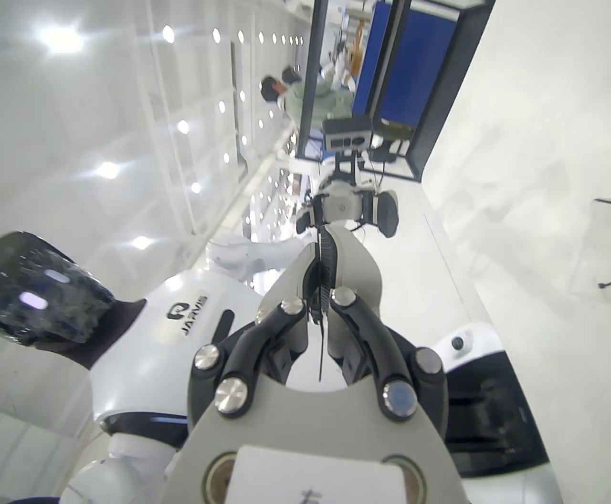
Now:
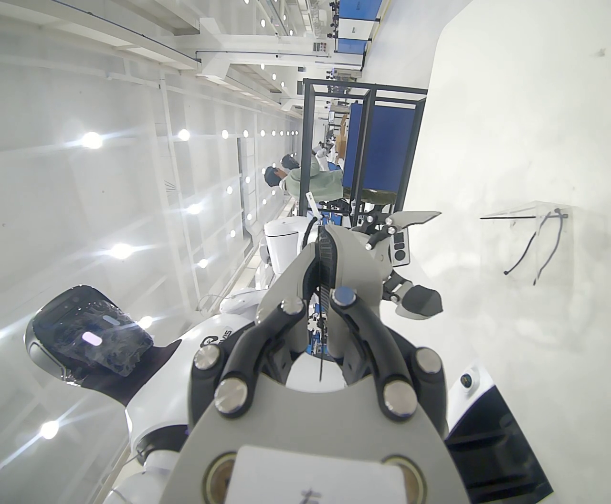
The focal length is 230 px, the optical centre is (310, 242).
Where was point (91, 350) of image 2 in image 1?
[34, 315]
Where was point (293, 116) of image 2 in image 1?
[299, 19]
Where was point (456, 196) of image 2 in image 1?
[532, 147]
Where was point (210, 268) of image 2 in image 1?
[203, 193]
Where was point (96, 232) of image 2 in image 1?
[74, 150]
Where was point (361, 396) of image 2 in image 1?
on the gripper
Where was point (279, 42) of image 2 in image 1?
out of view
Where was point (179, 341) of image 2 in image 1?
[145, 302]
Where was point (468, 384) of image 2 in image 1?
[458, 347]
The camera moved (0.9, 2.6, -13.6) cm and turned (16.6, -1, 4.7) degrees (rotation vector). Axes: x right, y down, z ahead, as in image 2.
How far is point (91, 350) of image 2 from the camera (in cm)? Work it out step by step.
Same point in image 1: (34, 315)
Lens distortion: too large to triangulate
Estimated depth ≈ 41.1 cm
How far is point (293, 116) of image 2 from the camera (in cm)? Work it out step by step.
Same point in image 1: (299, 19)
Lens distortion: too large to triangulate
Estimated depth ≈ 682.1 cm
